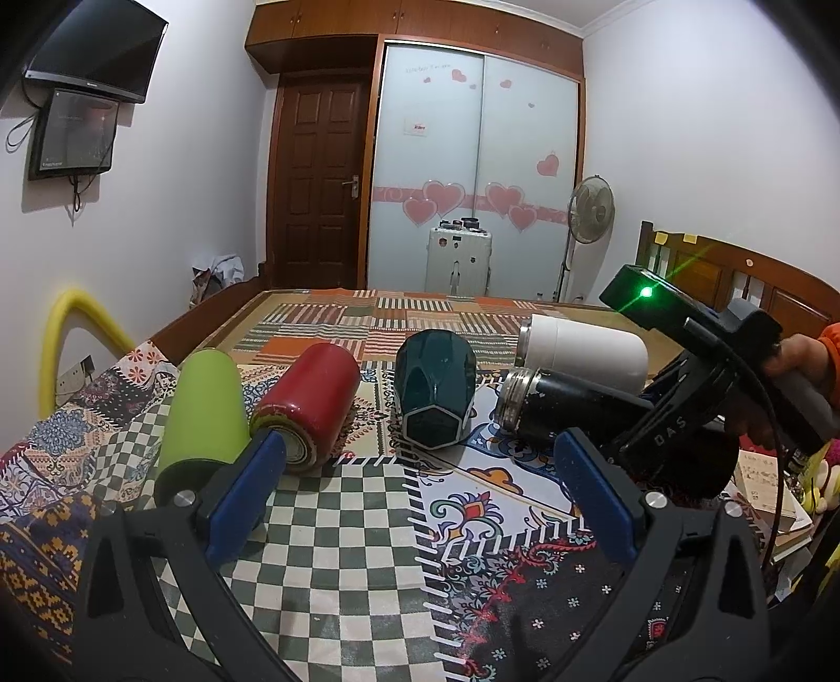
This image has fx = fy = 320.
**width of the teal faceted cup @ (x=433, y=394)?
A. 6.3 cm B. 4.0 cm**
A

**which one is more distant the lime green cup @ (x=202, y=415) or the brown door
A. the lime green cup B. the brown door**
B

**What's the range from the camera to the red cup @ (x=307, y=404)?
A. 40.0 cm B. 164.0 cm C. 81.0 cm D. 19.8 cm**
D

